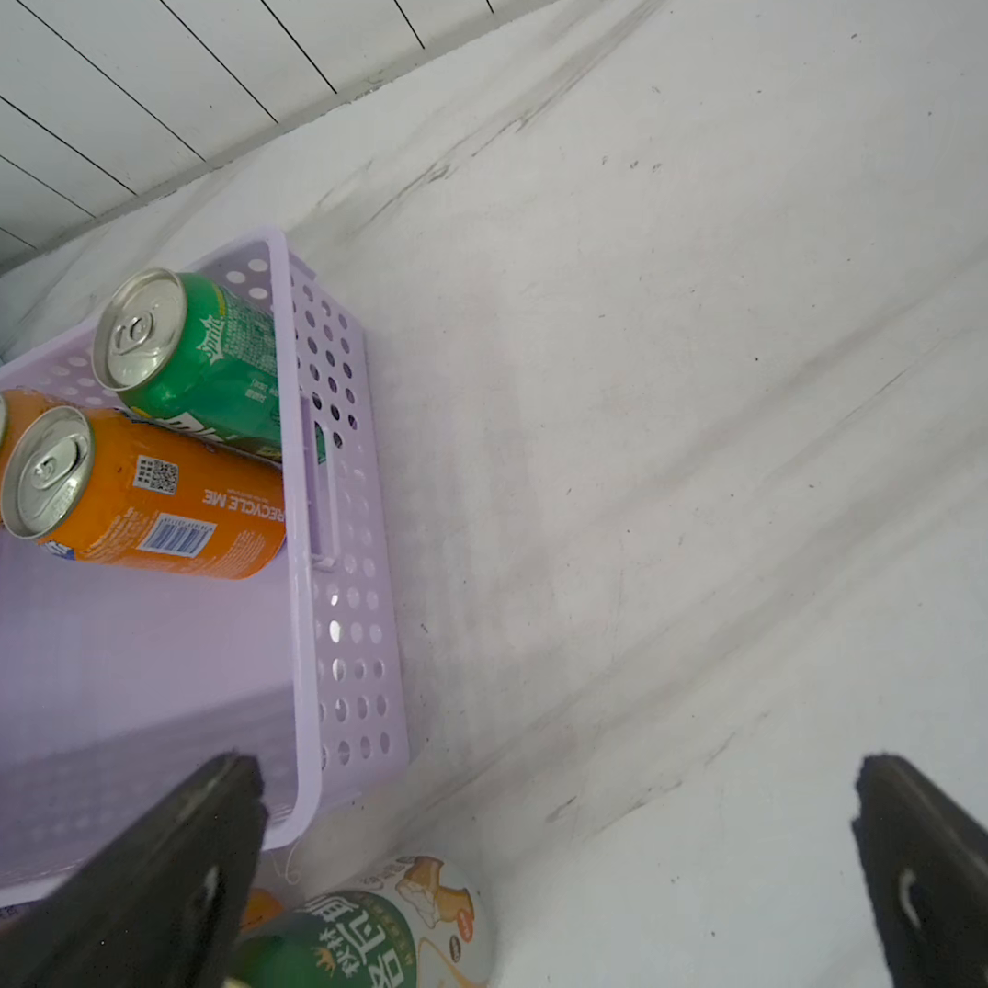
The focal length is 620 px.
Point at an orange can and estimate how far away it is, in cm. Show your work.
Position in the image: (119, 492)
Edge pixels: (134, 567), (155, 427)
Apparent size = sqrt((155 - 134)^2 + (567 - 427)^2) = 142 px
Physical size: about 6.1 cm
Distance from the camera = focal length * physical size / apparent size = 620 * 6.1 / 142 = 26.6 cm
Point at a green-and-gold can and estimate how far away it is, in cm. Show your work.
Position in the image: (187, 342)
Edge pixels: (176, 428), (223, 288)
Apparent size = sqrt((223 - 176)^2 + (428 - 288)^2) = 148 px
Physical size: about 6.3 cm
Distance from the camera = focal length * physical size / apparent size = 620 * 6.3 / 148 = 26.4 cm
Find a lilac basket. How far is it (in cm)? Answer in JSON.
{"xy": [76, 675], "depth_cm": 38.1}
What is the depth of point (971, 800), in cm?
21.8
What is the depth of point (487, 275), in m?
0.356
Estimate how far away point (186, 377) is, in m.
0.266
